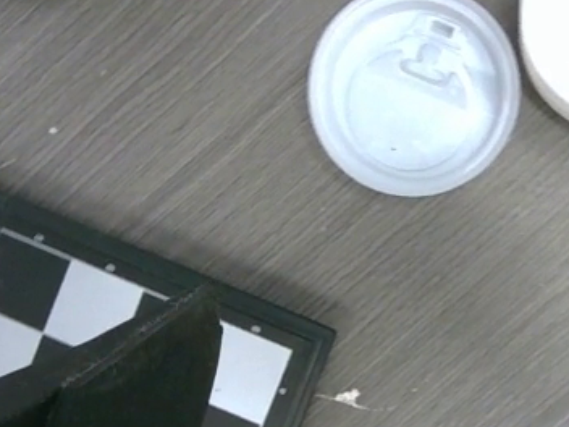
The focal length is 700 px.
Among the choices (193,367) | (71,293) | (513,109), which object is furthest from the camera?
(71,293)

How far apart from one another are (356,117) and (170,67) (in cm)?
9.3

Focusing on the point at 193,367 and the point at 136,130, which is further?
the point at 136,130

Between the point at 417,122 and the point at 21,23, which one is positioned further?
the point at 21,23

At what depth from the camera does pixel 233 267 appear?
0.34 metres

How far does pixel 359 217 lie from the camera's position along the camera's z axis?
0.32 metres

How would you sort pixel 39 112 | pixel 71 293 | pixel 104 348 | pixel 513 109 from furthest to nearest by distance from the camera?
pixel 39 112
pixel 71 293
pixel 513 109
pixel 104 348

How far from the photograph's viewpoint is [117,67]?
354 mm

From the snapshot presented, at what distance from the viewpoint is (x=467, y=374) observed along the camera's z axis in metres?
0.31

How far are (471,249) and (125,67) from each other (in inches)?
7.26

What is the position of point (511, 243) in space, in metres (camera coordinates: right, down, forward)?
(0.103, 0.014, 0.306)

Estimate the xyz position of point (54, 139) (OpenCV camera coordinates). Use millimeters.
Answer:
(-106, -35, 361)

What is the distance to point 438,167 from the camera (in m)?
0.30

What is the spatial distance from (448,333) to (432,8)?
0.15 m

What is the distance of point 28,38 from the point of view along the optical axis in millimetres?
365

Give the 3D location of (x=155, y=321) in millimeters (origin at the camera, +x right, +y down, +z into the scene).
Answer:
(-22, 19, 129)

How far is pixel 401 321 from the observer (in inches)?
12.55

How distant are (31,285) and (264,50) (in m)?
0.15

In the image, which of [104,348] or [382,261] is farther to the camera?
[382,261]

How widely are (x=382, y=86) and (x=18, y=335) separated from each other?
197 mm

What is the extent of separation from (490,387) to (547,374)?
1.05 inches

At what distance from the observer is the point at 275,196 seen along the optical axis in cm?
33.4

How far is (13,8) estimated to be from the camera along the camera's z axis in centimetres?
36.8
